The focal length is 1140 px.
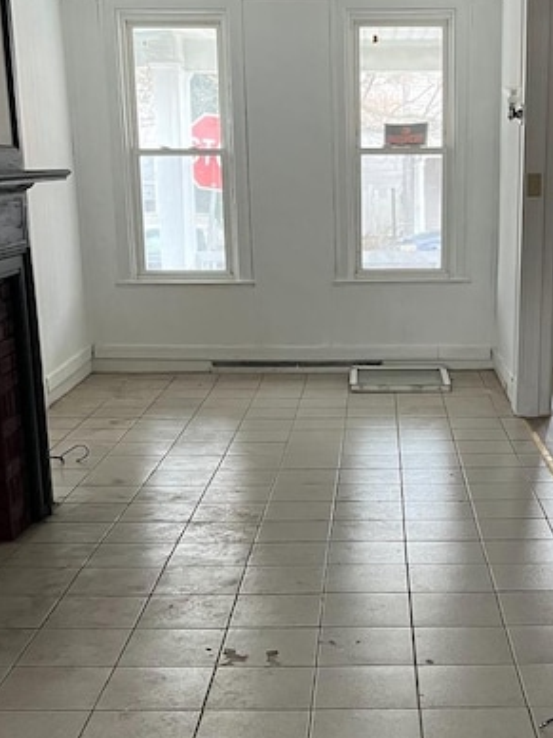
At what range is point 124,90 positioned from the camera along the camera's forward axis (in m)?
8.56

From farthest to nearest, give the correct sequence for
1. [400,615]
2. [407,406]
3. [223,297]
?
[223,297], [407,406], [400,615]

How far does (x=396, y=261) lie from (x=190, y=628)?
5.13 m

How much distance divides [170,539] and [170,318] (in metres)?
4.01

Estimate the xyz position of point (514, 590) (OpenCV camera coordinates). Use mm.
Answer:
(883, 823, 4144)

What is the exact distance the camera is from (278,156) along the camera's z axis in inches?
334

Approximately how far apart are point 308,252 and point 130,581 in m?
4.54

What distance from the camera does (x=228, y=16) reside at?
838 cm

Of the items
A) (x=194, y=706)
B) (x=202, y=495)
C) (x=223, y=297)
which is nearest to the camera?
(x=194, y=706)

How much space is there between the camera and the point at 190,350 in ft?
28.9

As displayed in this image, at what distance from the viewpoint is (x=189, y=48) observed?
28.0 feet

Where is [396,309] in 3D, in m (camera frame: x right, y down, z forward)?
(0.90, -0.44, 8.61)

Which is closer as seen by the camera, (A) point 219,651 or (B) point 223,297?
(A) point 219,651

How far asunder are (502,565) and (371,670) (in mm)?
1065

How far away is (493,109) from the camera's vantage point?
832 cm

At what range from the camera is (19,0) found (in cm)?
751

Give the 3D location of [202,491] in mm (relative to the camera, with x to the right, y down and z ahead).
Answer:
(-361, 606, 5662)

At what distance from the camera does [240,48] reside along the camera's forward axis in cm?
840

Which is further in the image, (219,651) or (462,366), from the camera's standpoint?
(462,366)

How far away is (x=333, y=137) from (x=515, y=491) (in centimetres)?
383

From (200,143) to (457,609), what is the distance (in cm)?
538

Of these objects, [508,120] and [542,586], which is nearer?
[542,586]

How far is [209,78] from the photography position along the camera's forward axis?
856 cm
